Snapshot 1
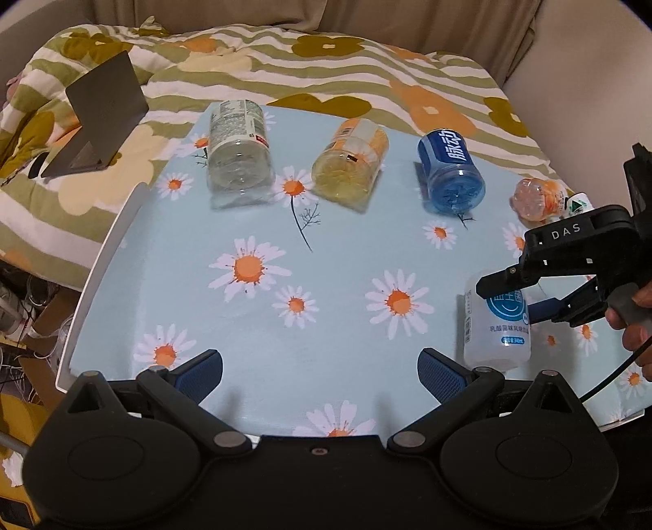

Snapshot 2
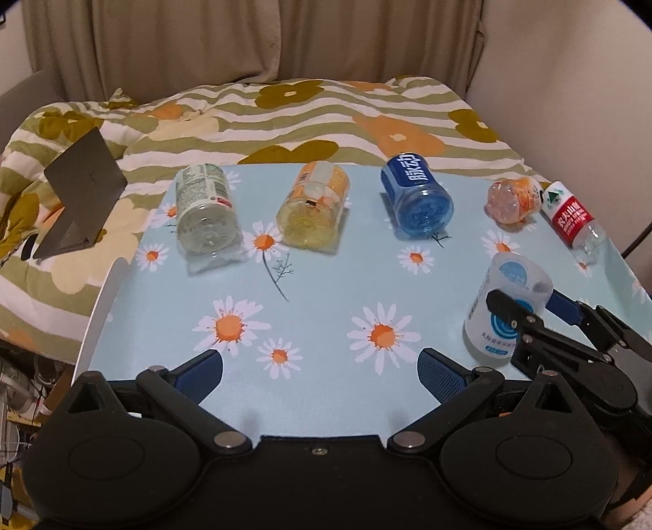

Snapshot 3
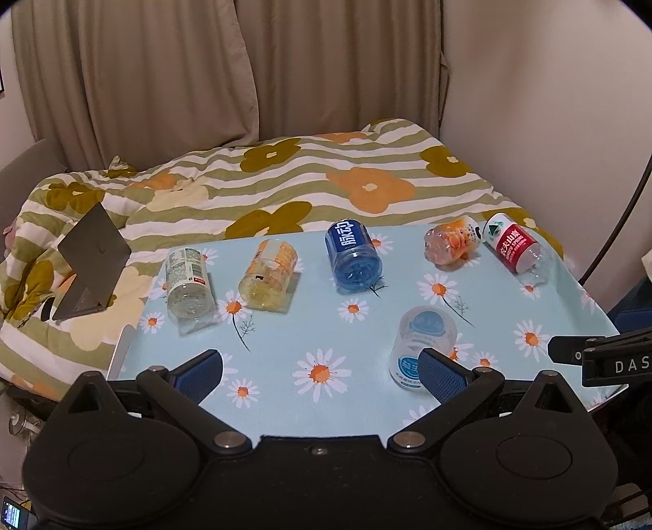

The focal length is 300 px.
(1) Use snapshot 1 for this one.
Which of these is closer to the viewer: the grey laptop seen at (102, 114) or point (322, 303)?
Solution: point (322, 303)
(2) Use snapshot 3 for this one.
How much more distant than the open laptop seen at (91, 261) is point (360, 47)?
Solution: 20.6 in
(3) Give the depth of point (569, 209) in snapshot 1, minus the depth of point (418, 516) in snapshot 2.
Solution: 11.8 in
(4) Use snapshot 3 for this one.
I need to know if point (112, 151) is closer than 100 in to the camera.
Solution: yes
